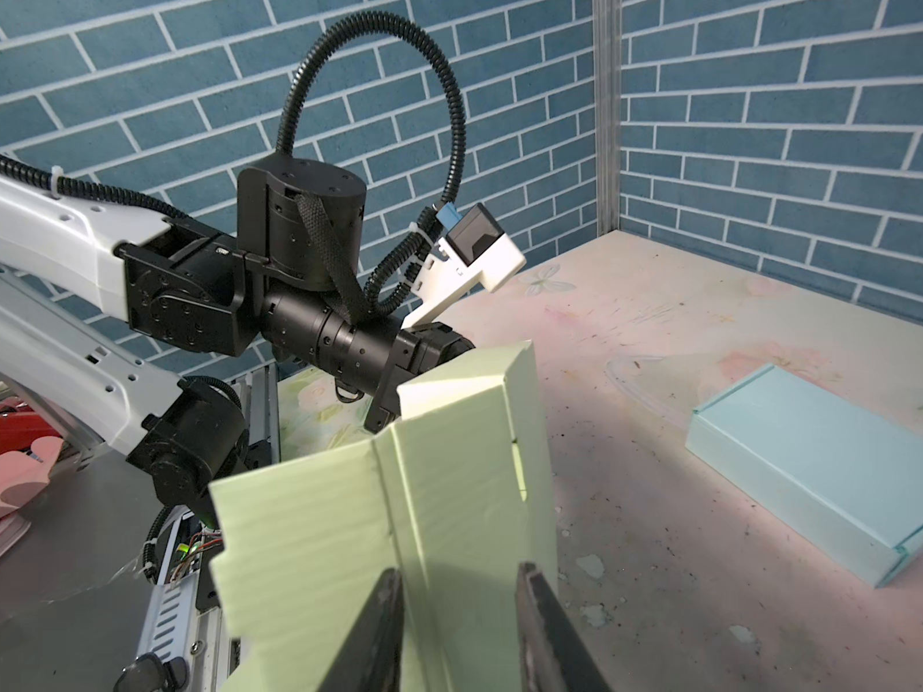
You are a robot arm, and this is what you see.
(1) if the hand moves 20cm straight ahead, does it still fall short of the light blue box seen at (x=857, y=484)
(Y/N)
Solution: N
(2) In order to align with the light blue box, should the arm translate left or right?
Solution: right
